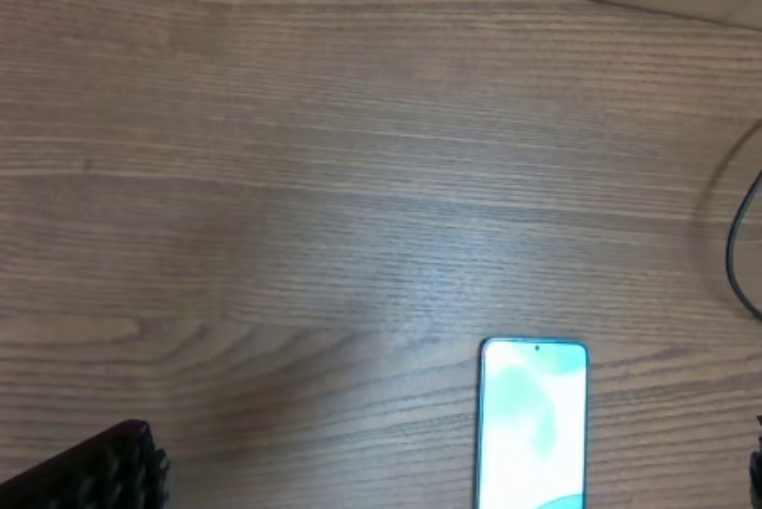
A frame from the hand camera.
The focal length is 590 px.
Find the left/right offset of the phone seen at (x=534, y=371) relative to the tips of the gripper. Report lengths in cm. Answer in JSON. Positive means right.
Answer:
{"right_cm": 6.2}
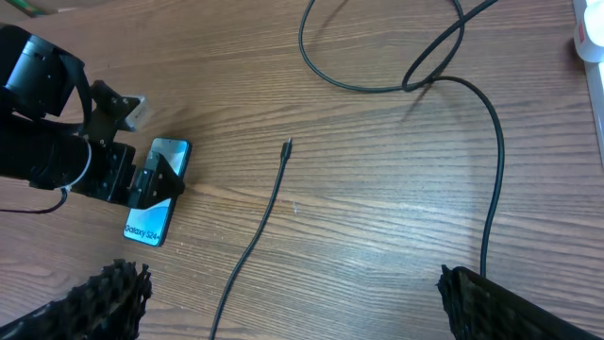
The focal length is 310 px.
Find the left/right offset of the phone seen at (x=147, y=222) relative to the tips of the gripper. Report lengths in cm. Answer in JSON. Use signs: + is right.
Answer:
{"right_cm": -21.9}
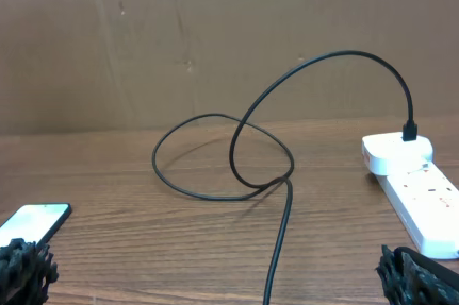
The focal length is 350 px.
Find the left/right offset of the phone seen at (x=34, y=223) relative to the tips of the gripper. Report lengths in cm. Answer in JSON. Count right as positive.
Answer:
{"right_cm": -23.1}
